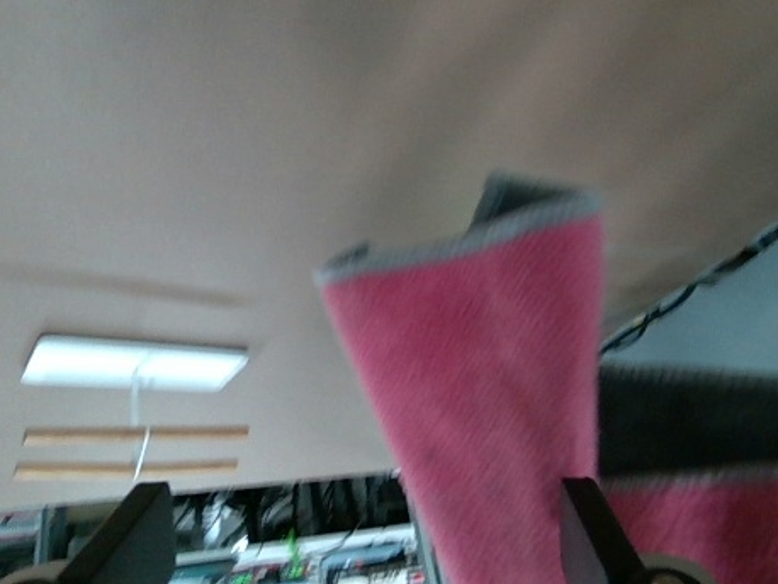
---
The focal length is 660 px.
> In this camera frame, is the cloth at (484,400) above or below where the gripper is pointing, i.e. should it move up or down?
Up.
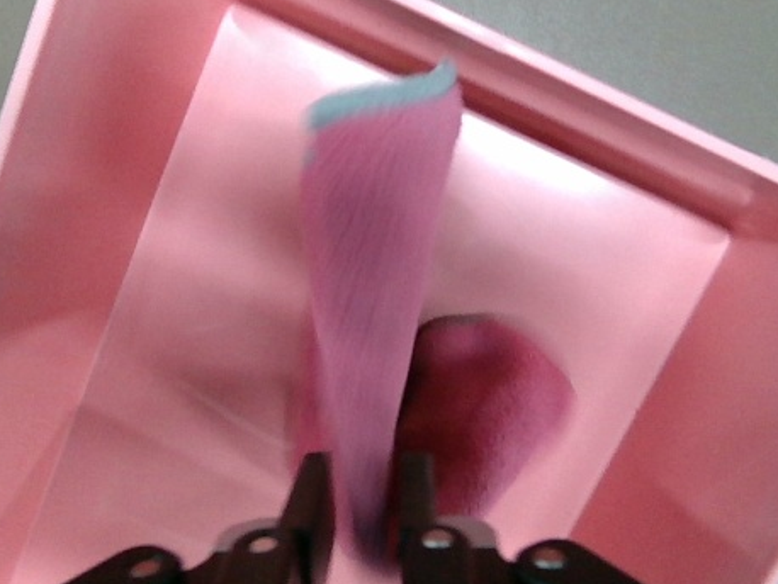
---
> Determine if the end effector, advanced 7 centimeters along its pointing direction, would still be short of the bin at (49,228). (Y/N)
N.
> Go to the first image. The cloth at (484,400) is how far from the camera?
16.8 centimeters.
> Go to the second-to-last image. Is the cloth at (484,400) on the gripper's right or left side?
Right.
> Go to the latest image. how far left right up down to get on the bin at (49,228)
9.9 centimeters left, 6.1 centimeters up.
